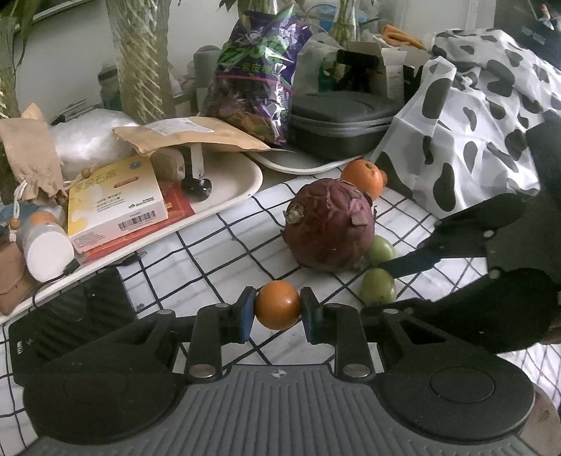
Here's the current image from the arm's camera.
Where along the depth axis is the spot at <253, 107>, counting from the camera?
Around 312 millimeters.

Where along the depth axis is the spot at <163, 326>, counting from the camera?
Around 83 millimeters.

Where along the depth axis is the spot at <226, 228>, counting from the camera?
Around 258 millimeters.

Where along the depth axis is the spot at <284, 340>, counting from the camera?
Around 181 millimeters.

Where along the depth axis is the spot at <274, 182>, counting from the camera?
Around 316 millimeters.

